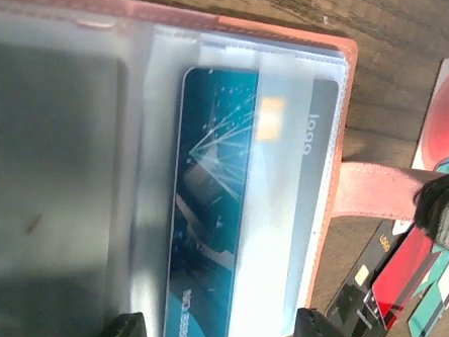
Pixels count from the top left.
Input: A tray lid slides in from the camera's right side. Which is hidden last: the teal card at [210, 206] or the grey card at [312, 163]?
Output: The teal card
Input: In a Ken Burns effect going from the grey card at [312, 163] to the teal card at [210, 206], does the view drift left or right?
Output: Left
